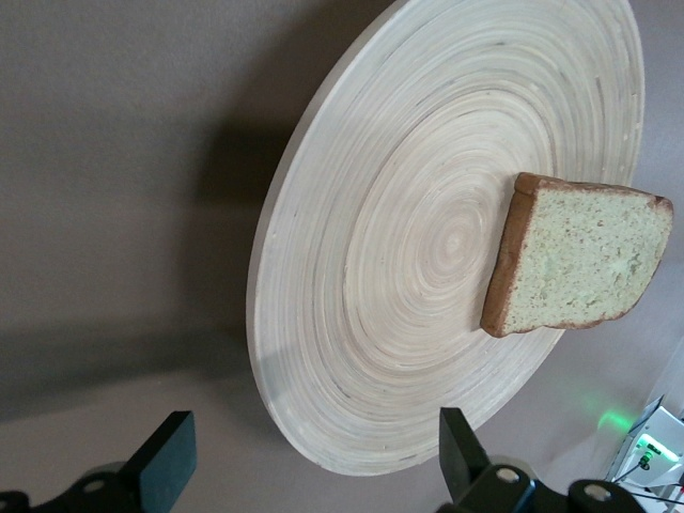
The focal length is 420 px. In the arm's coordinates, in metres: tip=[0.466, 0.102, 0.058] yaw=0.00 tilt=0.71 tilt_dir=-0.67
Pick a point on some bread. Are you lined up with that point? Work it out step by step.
Bread: at (583, 245)
Spot straight below the gripper: (286, 375)
Gap right in the picture: about 0.227 m
Gap up in the picture: about 0.001 m
Picture right, in the arm's axes = (cos(yaw), sin(yaw)) = (cos(0.00), sin(0.00)) = (1.000, 0.000)
Picture up, in the arm's axes = (-sin(yaw), cos(yaw)) = (0.000, 1.000)
Move = gap right * picture right + gap up * picture up = 0.227 * (1.000, 0.000) + 0.001 * (0.000, 1.000) = (0.227, 0.001) m
Goal = tip + move = (0.466, 0.102) + (0.227, 0.001) = (0.693, 0.103) m
Distance to move = sqrt(0.227^2 + 0.001^2) = 0.227 m
Lined up (within 0.02 m)? 0.227 >= 0.02, so no
